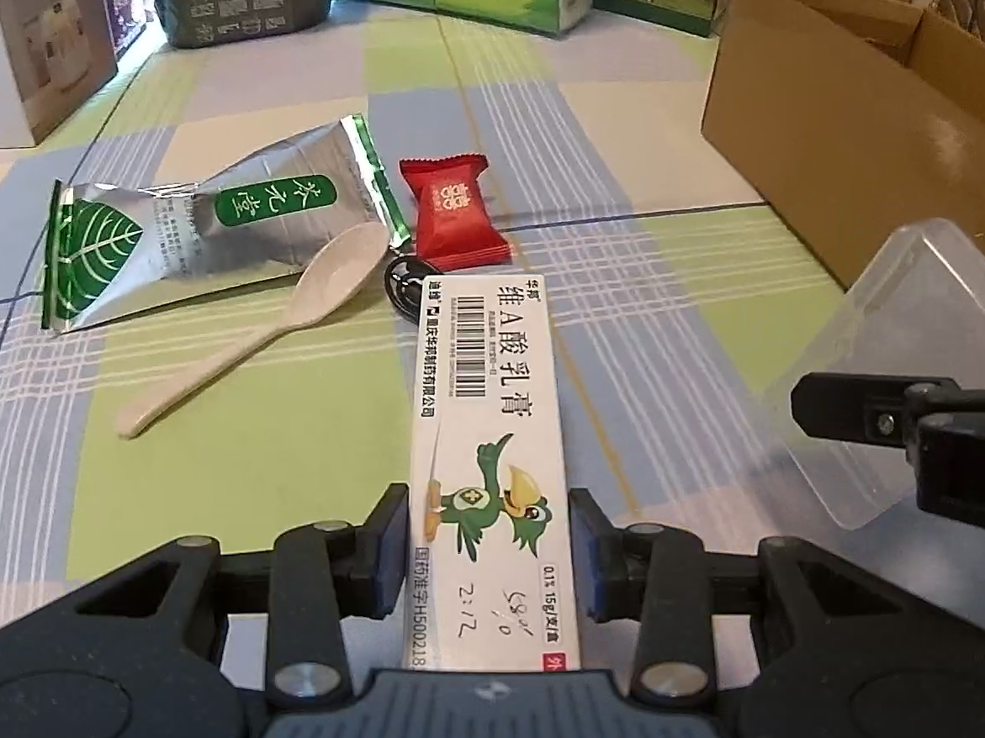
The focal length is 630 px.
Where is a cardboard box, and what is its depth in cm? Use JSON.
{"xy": [865, 114], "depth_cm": 26.1}
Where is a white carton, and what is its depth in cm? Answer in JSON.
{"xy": [492, 577], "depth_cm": 13.3}
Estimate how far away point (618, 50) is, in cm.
51.5
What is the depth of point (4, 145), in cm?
37.8
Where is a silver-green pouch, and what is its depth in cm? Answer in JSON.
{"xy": [123, 251], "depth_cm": 26.4}
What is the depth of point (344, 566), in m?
0.101
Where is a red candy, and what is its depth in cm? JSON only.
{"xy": [454, 232], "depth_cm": 30.8}
